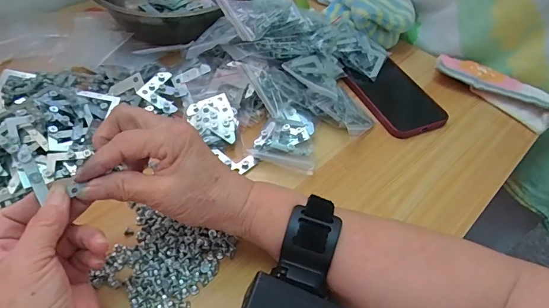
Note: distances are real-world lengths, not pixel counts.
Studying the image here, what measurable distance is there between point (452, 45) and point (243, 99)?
31.8cm

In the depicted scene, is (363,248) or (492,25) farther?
(492,25)

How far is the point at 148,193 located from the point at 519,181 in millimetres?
516

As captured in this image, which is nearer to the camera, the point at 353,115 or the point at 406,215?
the point at 406,215

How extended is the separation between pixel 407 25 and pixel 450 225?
0.28 metres

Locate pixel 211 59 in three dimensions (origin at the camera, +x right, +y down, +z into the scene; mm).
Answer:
(-77, -116, 456)

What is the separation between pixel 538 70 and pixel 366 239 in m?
0.37

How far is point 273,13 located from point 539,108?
33.0cm

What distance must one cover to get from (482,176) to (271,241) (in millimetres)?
263

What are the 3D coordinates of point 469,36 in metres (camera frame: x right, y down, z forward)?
(0.265, -0.160, 0.505)

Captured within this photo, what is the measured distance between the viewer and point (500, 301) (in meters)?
0.24

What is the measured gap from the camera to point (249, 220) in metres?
0.26

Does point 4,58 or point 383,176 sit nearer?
point 383,176

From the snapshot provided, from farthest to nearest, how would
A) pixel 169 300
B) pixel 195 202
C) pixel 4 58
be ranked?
pixel 4 58 → pixel 169 300 → pixel 195 202

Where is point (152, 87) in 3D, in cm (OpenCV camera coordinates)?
(-13.8, -7.5, 41.9)

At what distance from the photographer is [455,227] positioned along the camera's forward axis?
35.0cm

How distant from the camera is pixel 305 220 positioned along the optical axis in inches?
10.23

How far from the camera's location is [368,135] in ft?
1.35

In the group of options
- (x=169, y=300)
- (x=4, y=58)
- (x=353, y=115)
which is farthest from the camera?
(x=4, y=58)

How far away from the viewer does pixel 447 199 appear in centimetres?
37.2

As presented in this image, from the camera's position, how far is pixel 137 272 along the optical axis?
29.1 cm

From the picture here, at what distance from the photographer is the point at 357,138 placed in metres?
0.40

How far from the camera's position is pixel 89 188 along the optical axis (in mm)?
245
